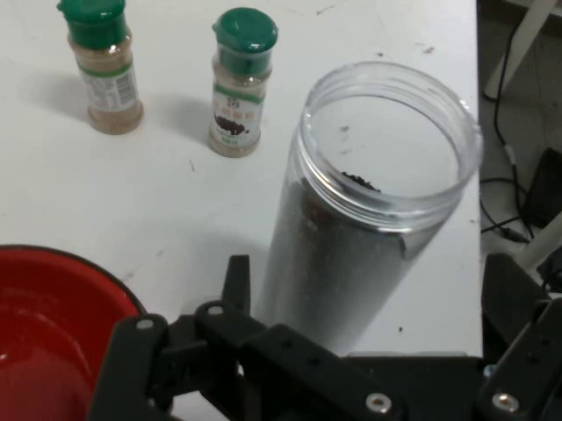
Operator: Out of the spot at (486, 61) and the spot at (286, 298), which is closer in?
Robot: spot at (286, 298)
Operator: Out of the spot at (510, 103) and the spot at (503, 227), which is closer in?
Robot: spot at (503, 227)
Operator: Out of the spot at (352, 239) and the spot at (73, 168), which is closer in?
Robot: spot at (352, 239)
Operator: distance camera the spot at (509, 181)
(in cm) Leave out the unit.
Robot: 110.6
